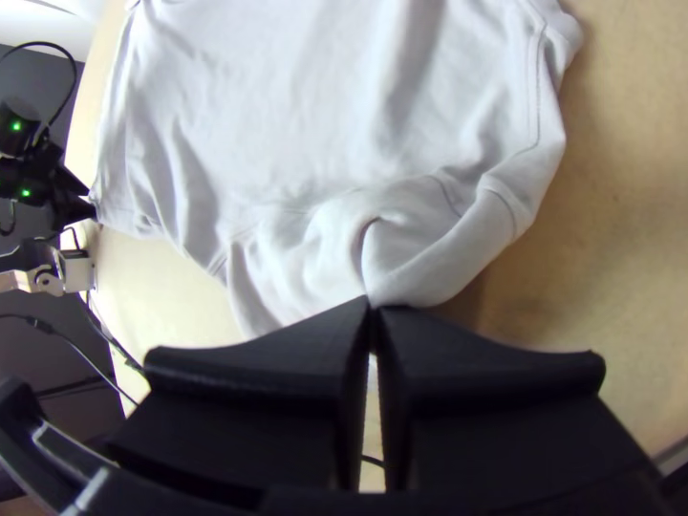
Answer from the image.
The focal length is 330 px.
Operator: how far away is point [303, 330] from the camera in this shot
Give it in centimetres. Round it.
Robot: Point [303, 330] sits 7 centimetres from the camera.
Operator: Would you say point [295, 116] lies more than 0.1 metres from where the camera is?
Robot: yes
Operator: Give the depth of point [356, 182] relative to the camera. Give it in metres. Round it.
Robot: Point [356, 182] has a depth from the camera of 0.20 metres.
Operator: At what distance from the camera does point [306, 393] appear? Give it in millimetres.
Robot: The distance between the lens and point [306, 393] is 39 millimetres.
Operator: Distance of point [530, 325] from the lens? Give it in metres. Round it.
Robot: Relative to the camera, point [530, 325] sits at a depth of 0.16 metres.
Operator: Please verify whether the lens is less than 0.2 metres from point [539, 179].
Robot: yes
